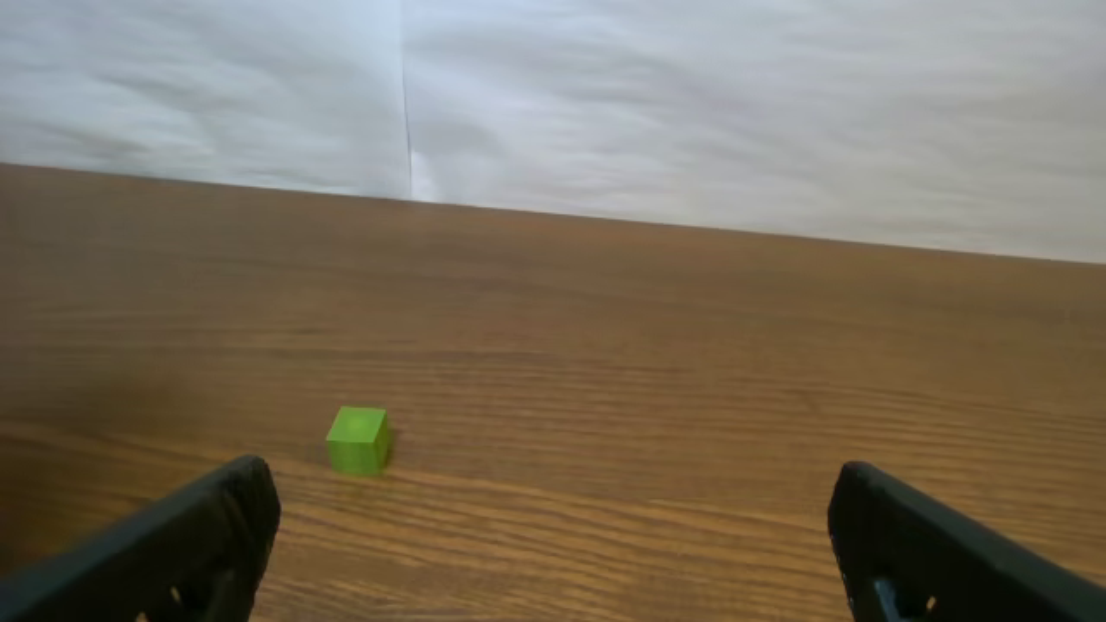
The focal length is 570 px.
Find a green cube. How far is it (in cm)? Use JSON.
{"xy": [358, 439], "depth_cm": 30.7}
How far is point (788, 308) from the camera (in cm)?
49.4
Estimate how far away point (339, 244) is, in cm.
55.5
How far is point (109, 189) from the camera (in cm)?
64.2
